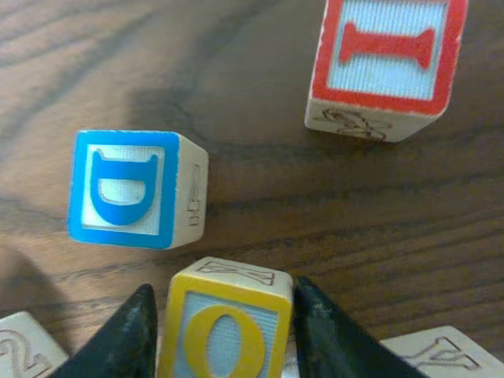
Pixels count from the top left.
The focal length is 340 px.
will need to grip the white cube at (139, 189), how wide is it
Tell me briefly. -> Roughly 0.040 m.
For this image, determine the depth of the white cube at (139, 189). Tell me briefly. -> Roughly 0.088 m.
